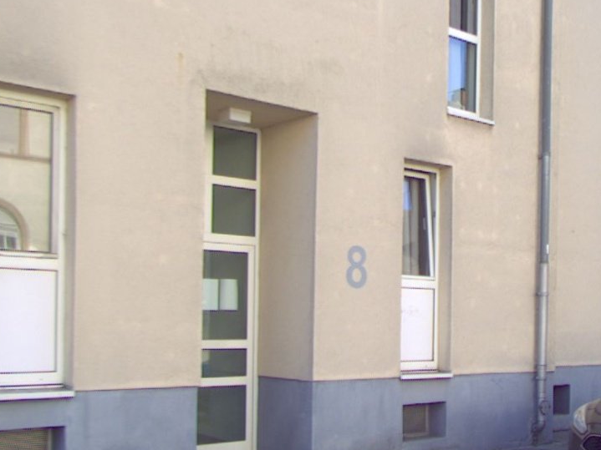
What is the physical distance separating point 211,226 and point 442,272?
2.52 m

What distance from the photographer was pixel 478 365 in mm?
8926

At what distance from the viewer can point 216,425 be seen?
923 cm

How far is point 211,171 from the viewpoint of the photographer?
8423mm

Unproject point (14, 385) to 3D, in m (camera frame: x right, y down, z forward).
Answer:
(-2.10, 1.16, 6.34)

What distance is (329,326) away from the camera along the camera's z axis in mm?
7845

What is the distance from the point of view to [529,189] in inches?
376

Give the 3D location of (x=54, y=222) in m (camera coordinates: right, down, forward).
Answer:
(-1.88, 0.00, 6.71)

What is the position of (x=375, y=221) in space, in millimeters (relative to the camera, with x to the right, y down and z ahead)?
(753, -28, 8223)

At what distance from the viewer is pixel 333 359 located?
7.83m

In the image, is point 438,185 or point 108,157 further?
point 438,185

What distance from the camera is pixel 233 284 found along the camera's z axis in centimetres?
845

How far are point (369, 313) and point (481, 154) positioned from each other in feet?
7.57

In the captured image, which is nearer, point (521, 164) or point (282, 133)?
point (282, 133)

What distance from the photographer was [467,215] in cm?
895

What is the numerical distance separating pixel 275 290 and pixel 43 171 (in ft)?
8.49

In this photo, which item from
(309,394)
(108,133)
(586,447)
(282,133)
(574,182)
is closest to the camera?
(586,447)

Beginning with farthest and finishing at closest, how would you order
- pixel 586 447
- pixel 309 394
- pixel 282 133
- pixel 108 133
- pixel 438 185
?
pixel 438 185, pixel 282 133, pixel 309 394, pixel 108 133, pixel 586 447

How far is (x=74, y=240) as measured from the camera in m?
6.58

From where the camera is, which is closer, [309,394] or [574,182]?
[309,394]

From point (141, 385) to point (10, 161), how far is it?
1.91 meters

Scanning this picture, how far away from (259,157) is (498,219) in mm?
2749

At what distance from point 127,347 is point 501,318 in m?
4.39
